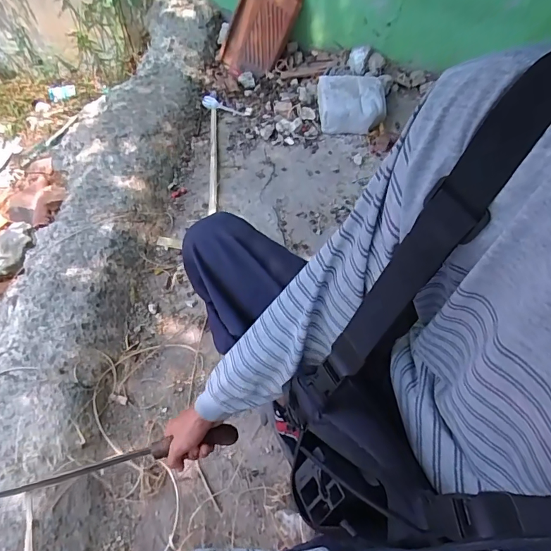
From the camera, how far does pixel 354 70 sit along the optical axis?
5.254ft

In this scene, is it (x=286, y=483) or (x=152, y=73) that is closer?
(x=286, y=483)

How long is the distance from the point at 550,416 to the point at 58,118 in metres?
2.190

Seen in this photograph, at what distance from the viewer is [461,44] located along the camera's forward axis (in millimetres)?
1507

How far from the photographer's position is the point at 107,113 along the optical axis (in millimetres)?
1330

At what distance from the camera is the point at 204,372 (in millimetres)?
972

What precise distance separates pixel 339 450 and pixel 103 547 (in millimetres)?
602

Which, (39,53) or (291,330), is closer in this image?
(291,330)

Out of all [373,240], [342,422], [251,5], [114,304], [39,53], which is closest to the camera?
[373,240]

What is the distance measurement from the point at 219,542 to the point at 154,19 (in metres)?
1.724

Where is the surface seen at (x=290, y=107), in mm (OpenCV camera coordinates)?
(55, -612, 1517)

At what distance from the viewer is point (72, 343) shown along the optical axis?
2.918 feet

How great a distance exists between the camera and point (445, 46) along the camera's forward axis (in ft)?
5.015

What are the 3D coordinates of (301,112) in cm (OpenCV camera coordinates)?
(9.3, -59.2, 151.1)

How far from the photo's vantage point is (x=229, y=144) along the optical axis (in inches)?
55.83

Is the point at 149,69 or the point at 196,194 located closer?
the point at 196,194

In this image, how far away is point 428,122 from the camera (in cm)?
29.9

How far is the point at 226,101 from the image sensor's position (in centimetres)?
152.0

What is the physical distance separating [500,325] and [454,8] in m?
1.584

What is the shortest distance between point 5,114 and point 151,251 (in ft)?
4.642

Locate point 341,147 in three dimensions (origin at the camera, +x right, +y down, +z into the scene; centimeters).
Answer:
(23.2, -45.0, 146.6)

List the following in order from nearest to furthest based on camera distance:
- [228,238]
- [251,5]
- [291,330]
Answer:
[291,330] < [228,238] < [251,5]

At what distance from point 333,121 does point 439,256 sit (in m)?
1.228
